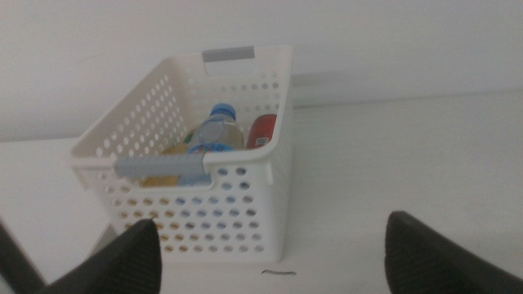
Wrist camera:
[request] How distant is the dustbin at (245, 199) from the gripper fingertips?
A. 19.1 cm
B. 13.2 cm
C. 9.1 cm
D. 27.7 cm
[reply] A
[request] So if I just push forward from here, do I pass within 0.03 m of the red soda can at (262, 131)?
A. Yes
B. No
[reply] B
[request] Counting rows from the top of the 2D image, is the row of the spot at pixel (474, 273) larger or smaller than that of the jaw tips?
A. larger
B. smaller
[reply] A
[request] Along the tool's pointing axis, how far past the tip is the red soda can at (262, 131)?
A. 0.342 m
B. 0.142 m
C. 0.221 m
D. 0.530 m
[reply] A
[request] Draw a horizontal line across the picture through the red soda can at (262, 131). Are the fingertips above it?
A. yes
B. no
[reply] B
